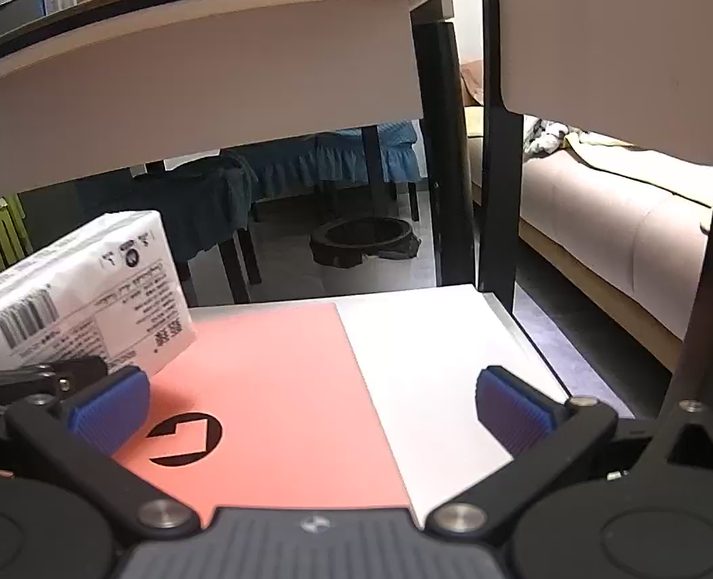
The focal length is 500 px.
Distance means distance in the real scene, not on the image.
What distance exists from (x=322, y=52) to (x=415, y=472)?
43.5 cm

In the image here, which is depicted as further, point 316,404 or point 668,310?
point 668,310

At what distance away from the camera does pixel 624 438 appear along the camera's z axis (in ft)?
0.27

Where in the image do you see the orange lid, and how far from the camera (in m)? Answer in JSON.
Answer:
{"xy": [270, 396], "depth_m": 0.305}

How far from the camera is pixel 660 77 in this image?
20.0cm

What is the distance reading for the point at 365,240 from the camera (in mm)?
1111

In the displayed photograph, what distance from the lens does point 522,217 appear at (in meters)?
1.24

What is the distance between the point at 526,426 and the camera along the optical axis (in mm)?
105

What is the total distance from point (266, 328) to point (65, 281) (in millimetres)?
205

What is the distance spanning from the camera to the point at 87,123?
0.50m

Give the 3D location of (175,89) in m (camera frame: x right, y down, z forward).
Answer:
(-0.198, -0.220, 0.501)

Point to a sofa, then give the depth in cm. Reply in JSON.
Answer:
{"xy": [614, 227], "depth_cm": 83.1}

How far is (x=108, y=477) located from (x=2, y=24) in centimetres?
216.7

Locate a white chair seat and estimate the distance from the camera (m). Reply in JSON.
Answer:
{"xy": [439, 355], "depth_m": 0.401}

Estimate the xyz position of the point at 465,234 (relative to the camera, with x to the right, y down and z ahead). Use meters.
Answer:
(0.139, -0.069, 0.631)

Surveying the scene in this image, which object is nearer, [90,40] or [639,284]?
[90,40]

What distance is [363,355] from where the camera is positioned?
1.370ft

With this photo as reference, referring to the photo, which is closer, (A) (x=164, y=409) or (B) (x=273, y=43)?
(A) (x=164, y=409)

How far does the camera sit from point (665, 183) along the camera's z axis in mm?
796

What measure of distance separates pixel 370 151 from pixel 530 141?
58.4cm
